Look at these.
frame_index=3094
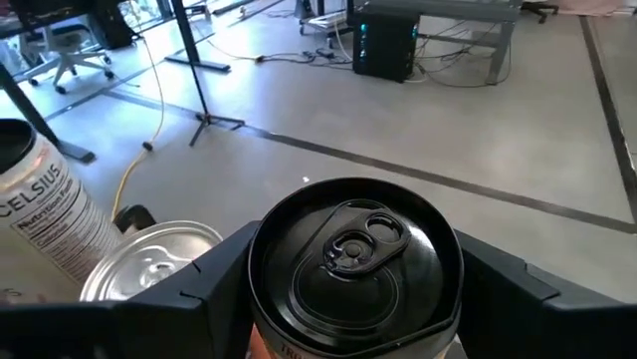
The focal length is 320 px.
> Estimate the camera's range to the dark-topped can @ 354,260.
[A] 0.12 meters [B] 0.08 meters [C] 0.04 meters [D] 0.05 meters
B
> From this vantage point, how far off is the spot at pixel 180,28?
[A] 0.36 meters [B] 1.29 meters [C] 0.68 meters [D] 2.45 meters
D
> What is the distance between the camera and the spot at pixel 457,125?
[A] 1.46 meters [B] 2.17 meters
B
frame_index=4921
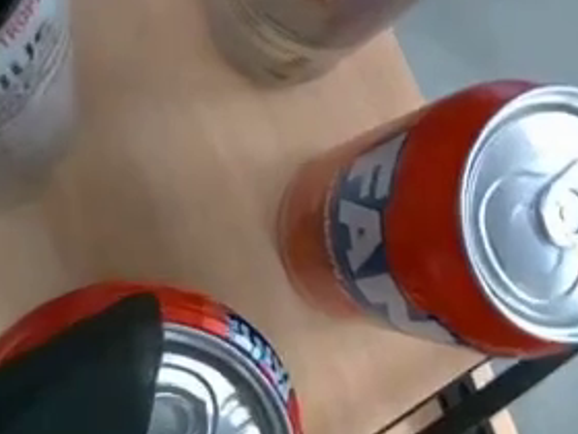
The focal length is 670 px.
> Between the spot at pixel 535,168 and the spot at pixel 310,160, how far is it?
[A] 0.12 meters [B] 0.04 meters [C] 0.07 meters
A
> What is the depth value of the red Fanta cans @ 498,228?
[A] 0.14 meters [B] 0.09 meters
A
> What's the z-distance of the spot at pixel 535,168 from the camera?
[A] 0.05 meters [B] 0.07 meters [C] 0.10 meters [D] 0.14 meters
D
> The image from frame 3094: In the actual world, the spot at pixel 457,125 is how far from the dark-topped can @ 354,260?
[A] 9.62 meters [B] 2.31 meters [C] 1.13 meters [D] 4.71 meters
B
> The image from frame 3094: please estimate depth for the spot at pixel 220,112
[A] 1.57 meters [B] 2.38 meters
B
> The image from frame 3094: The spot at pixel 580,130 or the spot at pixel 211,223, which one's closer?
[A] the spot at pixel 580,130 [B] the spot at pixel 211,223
B
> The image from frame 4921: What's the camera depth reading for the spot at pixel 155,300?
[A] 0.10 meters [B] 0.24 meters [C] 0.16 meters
A
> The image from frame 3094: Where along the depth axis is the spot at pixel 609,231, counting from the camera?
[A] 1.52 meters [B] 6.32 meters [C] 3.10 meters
A
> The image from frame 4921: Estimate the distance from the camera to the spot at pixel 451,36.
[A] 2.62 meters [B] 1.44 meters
B
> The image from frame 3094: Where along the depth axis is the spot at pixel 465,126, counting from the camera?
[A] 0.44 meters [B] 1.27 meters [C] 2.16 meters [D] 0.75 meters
C
